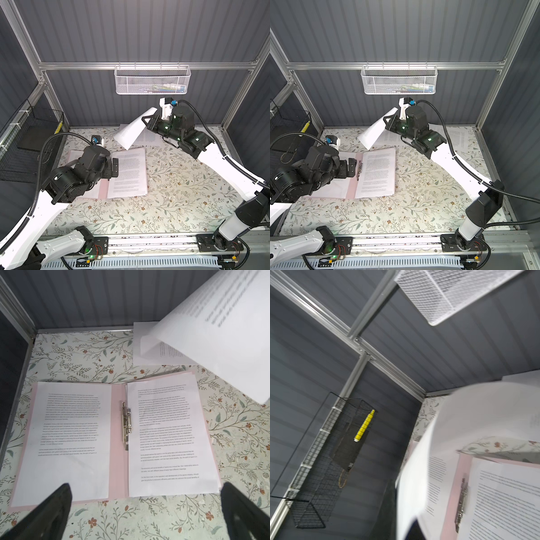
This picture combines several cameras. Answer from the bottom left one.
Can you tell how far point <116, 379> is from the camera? 512 mm
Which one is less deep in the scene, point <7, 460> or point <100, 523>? point <100, 523>
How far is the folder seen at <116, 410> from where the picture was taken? 460 mm
